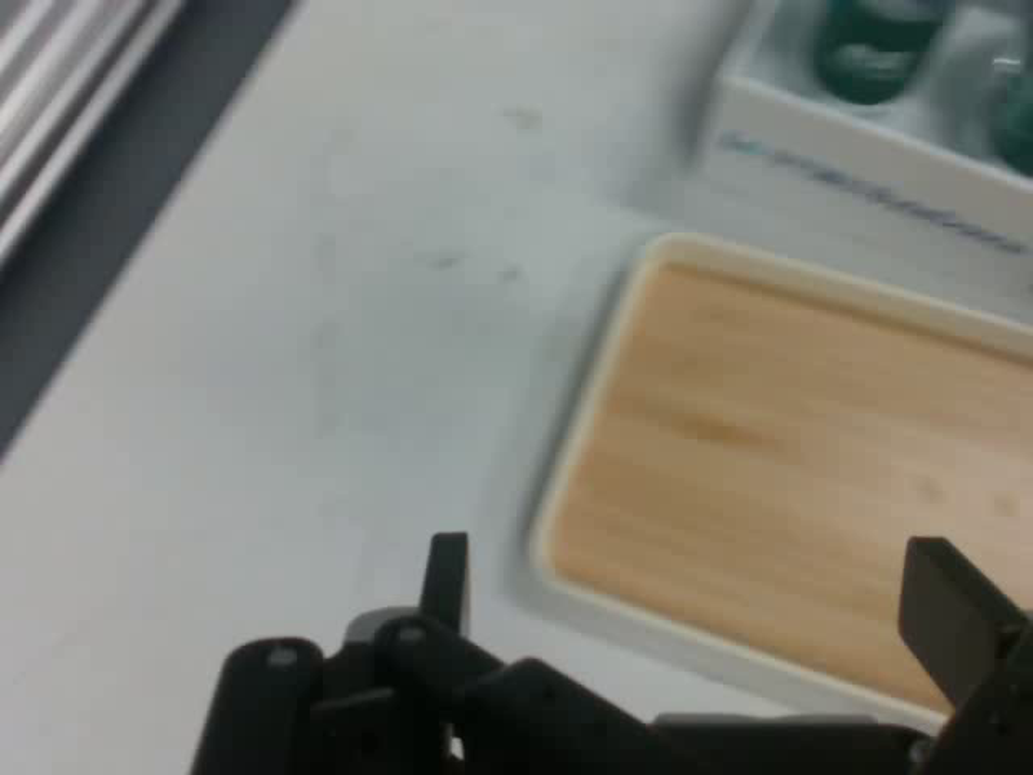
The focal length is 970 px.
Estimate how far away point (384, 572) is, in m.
0.44
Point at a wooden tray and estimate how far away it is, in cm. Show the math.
Pixel: (790, 485)
Opposite edges: (753, 650), (882, 286)
Span in the image = √((882 - 753)² + (650 - 286)²) = 386 px
Real span ≈ 18.9 cm
Depth = focal length · real span / span in the image = 970 · 18.9 / 386 = 47.5 cm
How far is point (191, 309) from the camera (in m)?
0.49
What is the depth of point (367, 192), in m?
0.52
